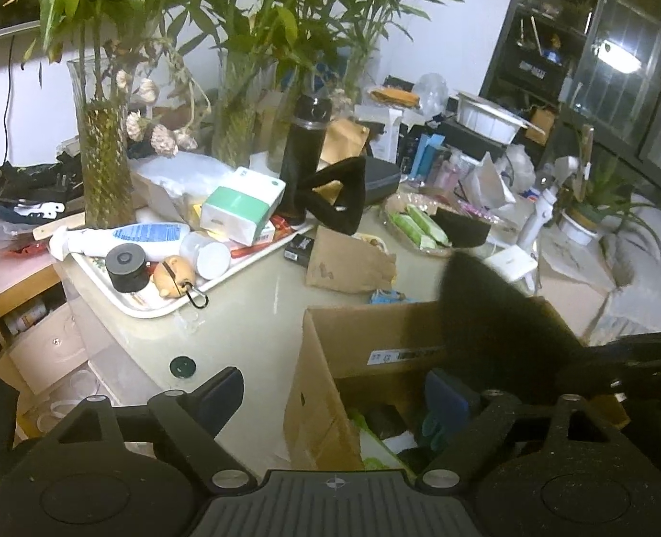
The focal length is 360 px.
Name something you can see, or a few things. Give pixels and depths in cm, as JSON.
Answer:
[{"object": "cardboard box", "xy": [367, 327], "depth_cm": 28.2}, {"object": "worktop", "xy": [252, 318], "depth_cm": 46.3}]

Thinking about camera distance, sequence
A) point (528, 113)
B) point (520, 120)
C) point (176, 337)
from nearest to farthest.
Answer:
1. point (176, 337)
2. point (520, 120)
3. point (528, 113)

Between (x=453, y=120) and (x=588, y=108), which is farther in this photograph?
(x=588, y=108)

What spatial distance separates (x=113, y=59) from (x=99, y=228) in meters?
0.264

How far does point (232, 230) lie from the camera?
1.701ft

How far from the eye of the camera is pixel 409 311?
0.931 ft

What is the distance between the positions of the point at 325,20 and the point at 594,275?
150.3 centimetres

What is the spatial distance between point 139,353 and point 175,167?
0.345 metres

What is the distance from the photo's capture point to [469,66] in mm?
1356

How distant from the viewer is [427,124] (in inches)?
42.22

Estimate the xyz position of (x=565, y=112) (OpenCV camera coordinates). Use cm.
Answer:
(102.2, -70.7, 120.2)

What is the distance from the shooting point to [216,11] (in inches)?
18.19

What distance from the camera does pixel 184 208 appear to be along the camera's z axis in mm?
547

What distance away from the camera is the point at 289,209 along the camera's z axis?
0.646 metres

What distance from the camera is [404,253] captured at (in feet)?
2.265

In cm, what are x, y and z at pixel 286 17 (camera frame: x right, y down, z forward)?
(-6.8, -38.6, 44.4)

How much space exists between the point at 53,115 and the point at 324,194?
0.788 metres

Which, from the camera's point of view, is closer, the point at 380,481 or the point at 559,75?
the point at 380,481
